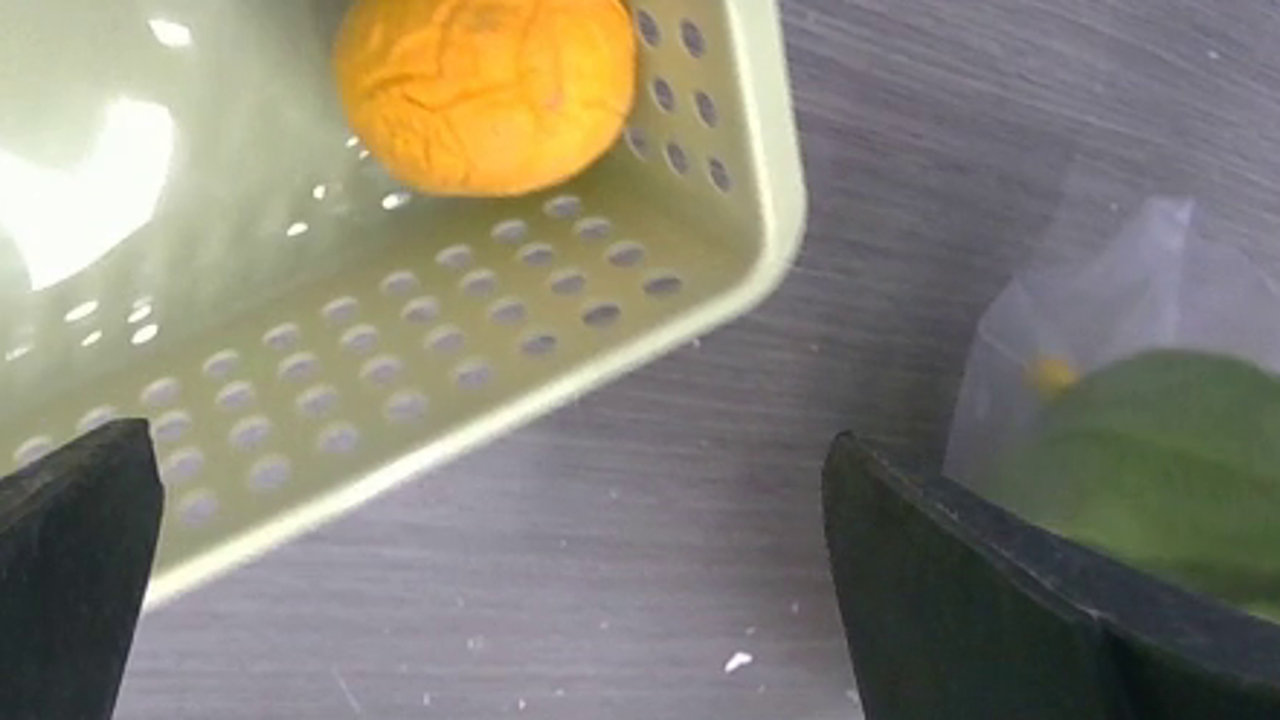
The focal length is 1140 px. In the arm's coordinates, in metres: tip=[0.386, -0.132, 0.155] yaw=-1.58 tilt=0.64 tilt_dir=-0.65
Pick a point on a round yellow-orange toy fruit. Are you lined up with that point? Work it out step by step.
Round yellow-orange toy fruit: at (489, 50)
Spot straight below the gripper: (256, 189)
Offset right in the image ≈ 0.036 m
Offset up in the image ≈ 0.037 m
Image right, in the arm's axes = (cos(yaw), sin(yaw)) = (cos(-1.58), sin(-1.58)) = (-0.009, -1.000)
Image up, in the arm's axes = (-sin(yaw), cos(yaw)) = (1.000, -0.009)
Move = offset right × image right + offset up × image up = 0.036 × (-0.009, -1.000) + 0.037 × (1.000, -0.009) = (0.037, -0.036) m
Goal = tip + move = (0.386, -0.132) + (0.037, -0.036) = (0.423, -0.168) m
Distance to move = √(0.037² + (-0.036)²) = 0.052 m
Lined up (within 0.02 m)? 0.052 ≥ 0.02, so no
